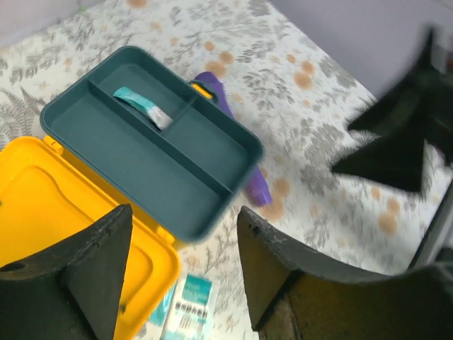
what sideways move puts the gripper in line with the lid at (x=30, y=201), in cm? left 16.2
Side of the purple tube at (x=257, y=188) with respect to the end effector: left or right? right
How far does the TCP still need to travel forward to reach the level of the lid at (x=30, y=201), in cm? 9.9
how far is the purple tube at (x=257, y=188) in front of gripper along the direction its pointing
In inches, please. 7.7
